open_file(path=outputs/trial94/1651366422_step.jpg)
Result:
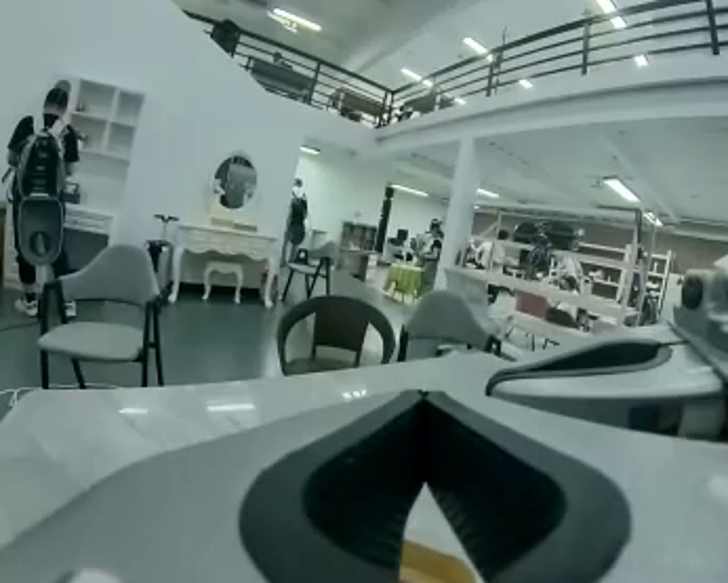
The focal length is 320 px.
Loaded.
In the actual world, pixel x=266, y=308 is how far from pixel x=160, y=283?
1.03 m

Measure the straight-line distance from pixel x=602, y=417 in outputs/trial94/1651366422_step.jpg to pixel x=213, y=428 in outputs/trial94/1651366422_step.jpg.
0.53 m

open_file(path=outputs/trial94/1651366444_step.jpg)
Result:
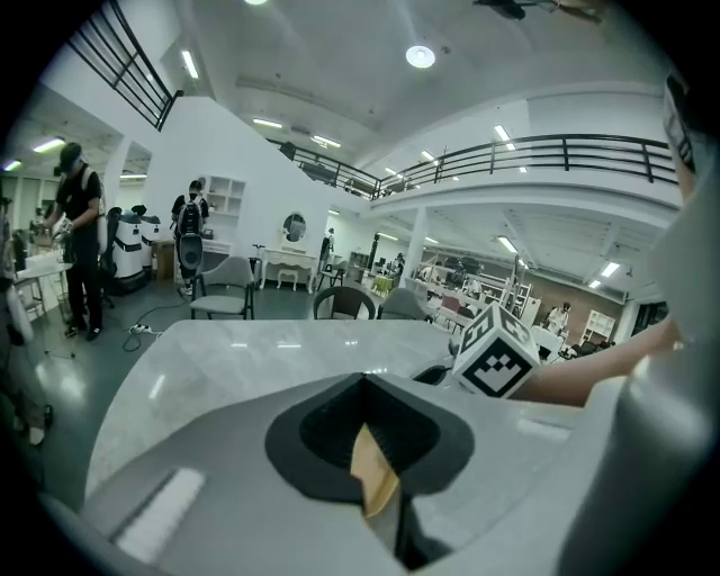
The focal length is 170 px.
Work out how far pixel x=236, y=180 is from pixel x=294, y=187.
1.06 m

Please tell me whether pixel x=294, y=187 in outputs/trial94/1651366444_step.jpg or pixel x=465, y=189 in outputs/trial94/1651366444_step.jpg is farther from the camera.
Pixel x=294, y=187 in outputs/trial94/1651366444_step.jpg

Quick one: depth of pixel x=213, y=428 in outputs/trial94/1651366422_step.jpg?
0.48 m

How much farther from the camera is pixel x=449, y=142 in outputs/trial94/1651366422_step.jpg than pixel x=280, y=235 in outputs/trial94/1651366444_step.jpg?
0.64 m

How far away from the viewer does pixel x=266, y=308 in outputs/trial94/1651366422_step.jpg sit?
3.30 m

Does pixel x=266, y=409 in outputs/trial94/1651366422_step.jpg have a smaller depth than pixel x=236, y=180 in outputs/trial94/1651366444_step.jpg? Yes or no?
Yes

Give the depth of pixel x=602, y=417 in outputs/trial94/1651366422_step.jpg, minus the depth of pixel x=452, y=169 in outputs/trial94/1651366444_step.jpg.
-2.86 m

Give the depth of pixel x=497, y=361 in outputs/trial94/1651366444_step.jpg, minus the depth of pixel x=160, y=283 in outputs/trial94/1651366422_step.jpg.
-2.60 m

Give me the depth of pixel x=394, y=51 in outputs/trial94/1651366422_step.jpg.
5.06 m

